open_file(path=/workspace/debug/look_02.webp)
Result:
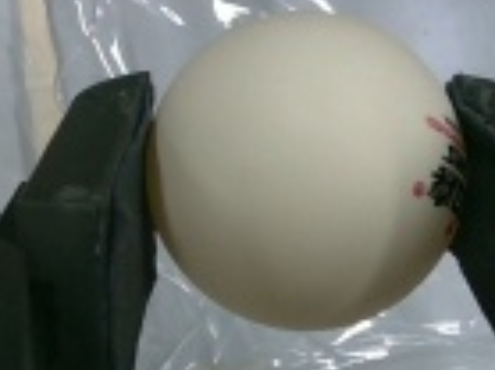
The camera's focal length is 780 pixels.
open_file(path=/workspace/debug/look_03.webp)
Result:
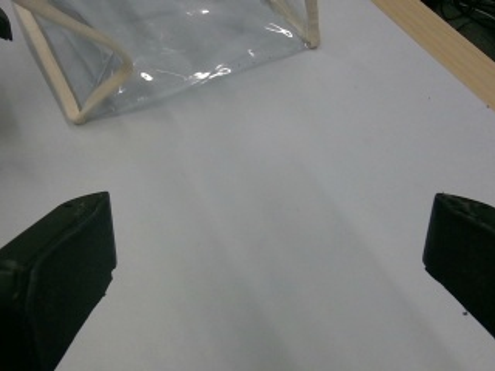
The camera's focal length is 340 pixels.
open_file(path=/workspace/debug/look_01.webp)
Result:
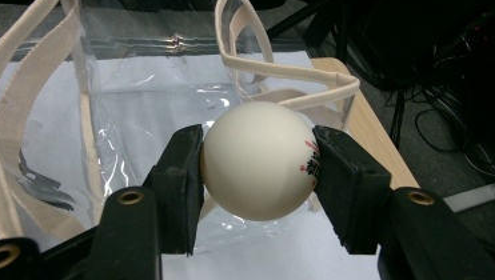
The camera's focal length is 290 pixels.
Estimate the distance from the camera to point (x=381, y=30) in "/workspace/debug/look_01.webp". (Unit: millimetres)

1357 millimeters.

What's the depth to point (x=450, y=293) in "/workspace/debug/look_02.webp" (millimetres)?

304 millimeters.

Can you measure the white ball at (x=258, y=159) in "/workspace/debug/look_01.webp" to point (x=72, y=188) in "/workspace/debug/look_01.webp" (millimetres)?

279 millimeters.

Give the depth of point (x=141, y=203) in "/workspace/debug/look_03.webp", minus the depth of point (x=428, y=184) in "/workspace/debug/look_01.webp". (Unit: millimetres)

-1070 millimeters.

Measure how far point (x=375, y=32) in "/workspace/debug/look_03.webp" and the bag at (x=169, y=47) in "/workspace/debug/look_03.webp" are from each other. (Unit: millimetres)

223 millimeters.

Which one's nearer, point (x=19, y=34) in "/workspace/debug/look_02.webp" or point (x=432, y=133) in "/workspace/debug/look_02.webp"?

Point (x=432, y=133) in "/workspace/debug/look_02.webp".

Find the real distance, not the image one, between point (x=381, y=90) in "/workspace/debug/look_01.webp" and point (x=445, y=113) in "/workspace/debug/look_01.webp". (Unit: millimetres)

374 millimeters.

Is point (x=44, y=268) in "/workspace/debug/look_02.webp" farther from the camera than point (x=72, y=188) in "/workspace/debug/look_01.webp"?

No.

